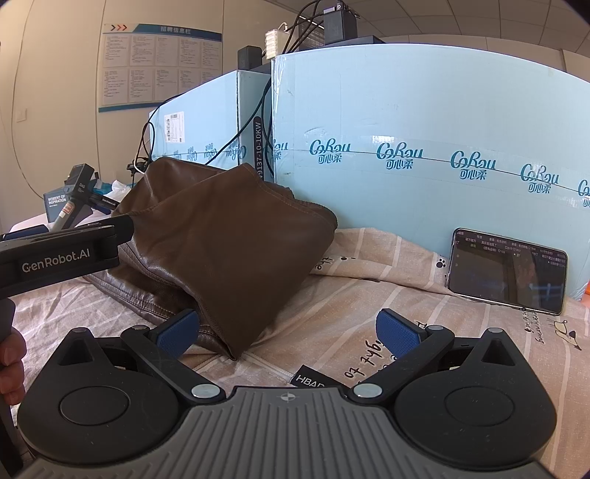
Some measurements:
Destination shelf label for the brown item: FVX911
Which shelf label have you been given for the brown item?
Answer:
Shelf label FVX911
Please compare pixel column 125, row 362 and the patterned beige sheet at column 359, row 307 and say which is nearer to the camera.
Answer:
pixel column 125, row 362
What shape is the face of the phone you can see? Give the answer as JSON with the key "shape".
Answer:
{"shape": "rectangle"}
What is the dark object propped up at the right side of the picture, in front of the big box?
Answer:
It is a smartphone.
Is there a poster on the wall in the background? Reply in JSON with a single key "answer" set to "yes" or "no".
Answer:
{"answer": "yes"}
